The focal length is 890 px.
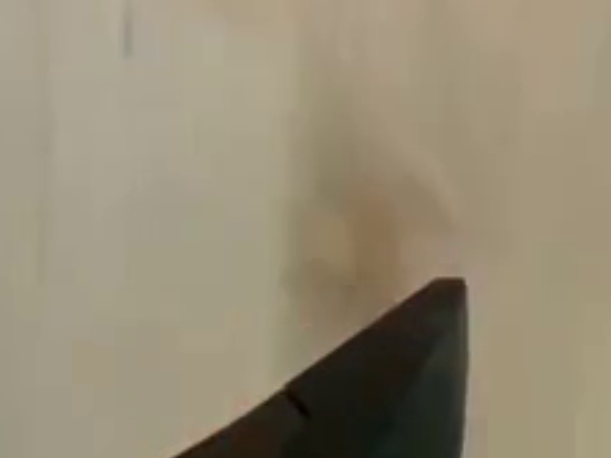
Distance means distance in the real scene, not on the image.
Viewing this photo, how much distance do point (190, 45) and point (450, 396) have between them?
12.1cm

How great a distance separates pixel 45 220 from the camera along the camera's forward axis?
0.202 meters

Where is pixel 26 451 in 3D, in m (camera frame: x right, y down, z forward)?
(-0.056, 0.046, 0.210)

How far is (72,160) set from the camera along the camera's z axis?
0.657 ft

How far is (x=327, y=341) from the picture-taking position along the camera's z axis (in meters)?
0.204

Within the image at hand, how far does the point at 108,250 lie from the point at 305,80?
5.4cm

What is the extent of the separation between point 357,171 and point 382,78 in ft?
0.069

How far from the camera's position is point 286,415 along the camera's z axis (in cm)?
7.4

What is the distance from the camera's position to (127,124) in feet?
0.652

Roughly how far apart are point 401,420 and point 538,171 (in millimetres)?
131

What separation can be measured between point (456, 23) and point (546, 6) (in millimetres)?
21

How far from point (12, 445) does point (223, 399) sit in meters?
0.043

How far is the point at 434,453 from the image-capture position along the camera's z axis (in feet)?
0.289

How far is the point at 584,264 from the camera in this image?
200 millimetres

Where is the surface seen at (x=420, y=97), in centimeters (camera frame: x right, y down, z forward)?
(2.5, -2.9, 19.5)

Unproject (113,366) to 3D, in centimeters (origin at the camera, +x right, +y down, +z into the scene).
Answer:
(-3.8, 2.9, 20.7)

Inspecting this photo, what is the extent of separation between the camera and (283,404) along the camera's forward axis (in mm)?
77

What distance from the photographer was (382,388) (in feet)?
0.255
